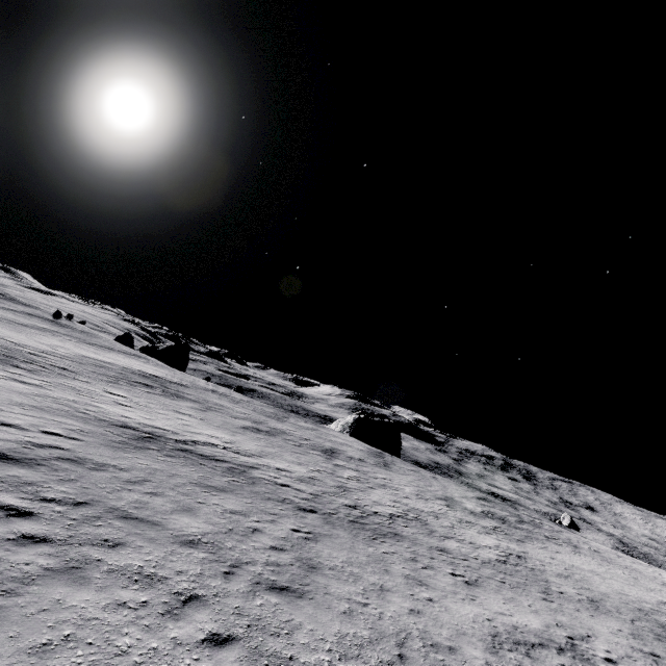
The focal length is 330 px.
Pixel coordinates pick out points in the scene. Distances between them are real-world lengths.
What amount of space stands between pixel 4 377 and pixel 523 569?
28842 mm

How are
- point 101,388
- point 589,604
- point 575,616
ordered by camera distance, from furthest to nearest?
point 101,388
point 589,604
point 575,616

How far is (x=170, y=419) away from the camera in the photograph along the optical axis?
71.6 feet

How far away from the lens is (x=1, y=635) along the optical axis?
444 centimetres

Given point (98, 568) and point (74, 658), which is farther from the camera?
point (98, 568)

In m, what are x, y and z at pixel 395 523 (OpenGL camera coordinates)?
(3.19, -9.69, -16.89)

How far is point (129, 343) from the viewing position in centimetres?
7025

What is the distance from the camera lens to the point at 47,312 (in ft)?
220

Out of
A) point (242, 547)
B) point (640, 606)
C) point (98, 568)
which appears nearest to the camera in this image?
point (98, 568)

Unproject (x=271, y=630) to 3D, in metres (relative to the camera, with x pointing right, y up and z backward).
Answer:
(-1.19, -5.71, -6.39)

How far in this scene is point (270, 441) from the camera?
2739 cm

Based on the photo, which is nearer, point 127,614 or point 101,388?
point 127,614

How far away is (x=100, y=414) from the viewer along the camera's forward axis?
17031mm

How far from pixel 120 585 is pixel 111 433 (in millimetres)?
10366

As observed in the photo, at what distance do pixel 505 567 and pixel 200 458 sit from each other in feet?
51.5

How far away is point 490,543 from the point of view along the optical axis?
19.9m

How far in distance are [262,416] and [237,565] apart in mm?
33789

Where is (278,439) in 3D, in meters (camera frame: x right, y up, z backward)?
(-4.91, -9.58, -29.92)

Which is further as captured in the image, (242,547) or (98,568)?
(242,547)

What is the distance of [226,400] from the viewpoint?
43.7 metres

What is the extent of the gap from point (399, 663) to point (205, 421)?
2192 centimetres

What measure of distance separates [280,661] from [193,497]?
6520 millimetres

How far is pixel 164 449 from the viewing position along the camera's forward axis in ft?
50.0
